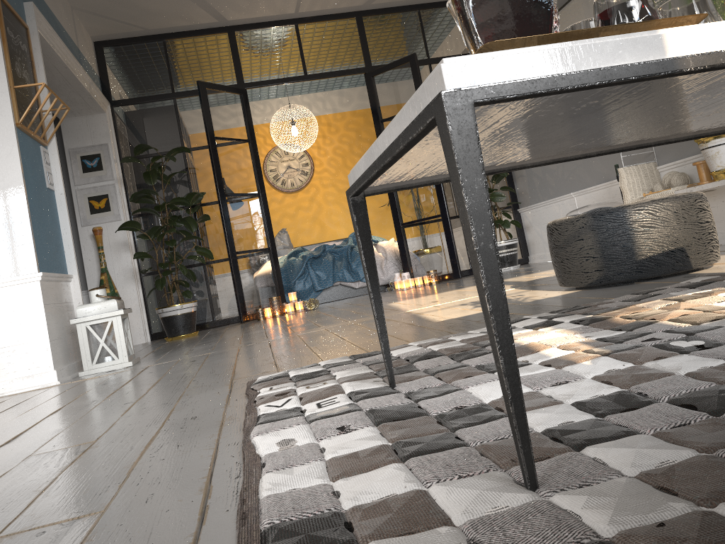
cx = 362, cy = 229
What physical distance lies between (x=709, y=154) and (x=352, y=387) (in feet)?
9.91

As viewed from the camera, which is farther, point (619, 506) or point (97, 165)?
point (97, 165)

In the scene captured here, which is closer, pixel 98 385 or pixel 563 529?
pixel 563 529

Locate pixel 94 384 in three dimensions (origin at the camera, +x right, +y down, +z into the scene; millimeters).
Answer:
(-1258, 728, 2940)

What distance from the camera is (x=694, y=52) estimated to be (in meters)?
0.77

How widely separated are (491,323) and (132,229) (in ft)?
16.7

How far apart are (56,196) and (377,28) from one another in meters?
4.01

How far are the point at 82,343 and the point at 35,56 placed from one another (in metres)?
1.86

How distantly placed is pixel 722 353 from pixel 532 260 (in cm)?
569

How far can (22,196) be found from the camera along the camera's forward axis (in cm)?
332

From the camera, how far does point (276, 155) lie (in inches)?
356

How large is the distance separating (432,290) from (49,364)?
2982 mm

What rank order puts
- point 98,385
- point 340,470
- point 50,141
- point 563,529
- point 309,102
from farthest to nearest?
point 309,102
point 50,141
point 98,385
point 340,470
point 563,529

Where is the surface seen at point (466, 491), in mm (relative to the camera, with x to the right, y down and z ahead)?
(119, 298, 713)

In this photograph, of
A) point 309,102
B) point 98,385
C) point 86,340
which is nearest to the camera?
point 98,385

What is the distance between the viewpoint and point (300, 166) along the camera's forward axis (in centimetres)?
909

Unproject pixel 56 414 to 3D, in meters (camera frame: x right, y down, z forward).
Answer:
(-1.05, 0.64, 2.16)

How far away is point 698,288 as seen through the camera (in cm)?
201

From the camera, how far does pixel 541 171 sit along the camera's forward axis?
6161mm

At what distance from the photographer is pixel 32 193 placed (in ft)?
11.4

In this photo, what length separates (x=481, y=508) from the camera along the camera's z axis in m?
0.67

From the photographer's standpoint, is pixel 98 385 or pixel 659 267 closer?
pixel 659 267

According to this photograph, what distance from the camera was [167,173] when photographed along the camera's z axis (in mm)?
6203
